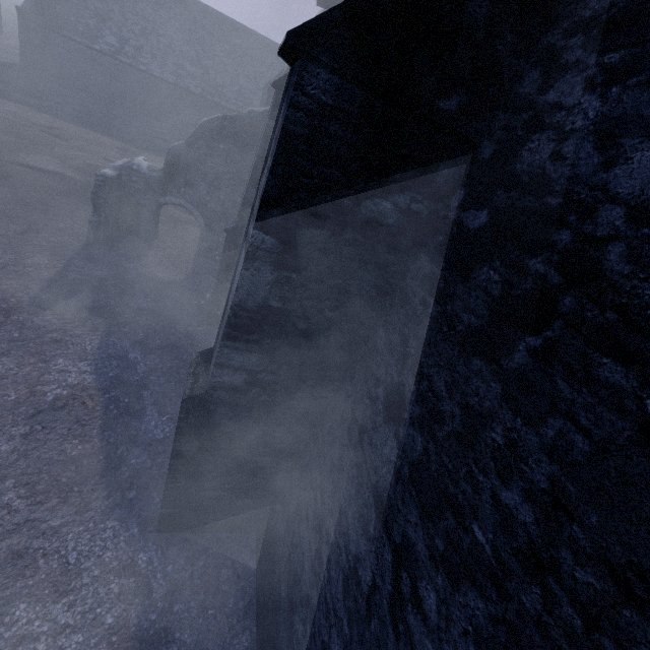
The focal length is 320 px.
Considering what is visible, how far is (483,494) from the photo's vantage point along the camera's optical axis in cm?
137

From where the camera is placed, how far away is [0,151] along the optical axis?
1049 cm

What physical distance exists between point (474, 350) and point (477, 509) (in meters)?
0.69

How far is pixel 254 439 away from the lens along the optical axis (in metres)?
3.15

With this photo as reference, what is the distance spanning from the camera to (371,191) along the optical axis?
1.96 meters

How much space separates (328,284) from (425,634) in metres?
1.93

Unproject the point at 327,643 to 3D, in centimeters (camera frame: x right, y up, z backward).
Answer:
(2, -215, -219)

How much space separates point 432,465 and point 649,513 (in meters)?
0.87

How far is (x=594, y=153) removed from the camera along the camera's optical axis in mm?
1258

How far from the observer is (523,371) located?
133 centimetres

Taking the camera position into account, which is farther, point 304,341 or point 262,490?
point 262,490

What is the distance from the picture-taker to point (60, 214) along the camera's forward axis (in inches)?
345

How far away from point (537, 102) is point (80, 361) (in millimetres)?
6489

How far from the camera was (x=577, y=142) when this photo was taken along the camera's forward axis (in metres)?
1.33

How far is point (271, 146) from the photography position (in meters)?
2.01

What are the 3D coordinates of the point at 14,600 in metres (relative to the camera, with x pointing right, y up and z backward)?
(-2.86, -2.54, -2.99)

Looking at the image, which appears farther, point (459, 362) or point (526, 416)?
point (459, 362)

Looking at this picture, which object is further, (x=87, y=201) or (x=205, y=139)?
(x=87, y=201)

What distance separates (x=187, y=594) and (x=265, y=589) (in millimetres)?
843

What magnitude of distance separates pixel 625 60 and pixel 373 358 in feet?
6.29

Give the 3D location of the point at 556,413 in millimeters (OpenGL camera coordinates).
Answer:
(839, -323, -1180)

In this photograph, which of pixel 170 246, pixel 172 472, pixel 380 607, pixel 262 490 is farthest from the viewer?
pixel 170 246

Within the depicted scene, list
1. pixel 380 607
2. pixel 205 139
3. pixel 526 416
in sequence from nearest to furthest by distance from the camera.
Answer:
pixel 526 416
pixel 380 607
pixel 205 139
